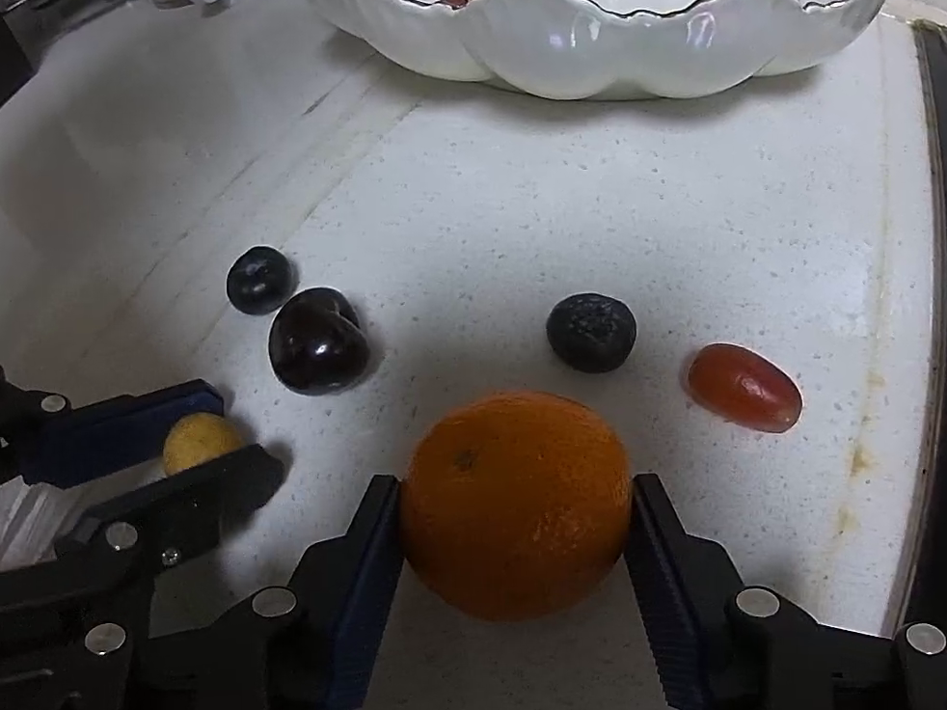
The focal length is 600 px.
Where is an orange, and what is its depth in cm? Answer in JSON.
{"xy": [513, 503], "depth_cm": 9.7}
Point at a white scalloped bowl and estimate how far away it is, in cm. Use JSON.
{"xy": [551, 45], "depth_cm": 16.0}
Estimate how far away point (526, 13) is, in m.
0.146
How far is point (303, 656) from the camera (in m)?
0.069
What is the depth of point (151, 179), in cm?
23.1
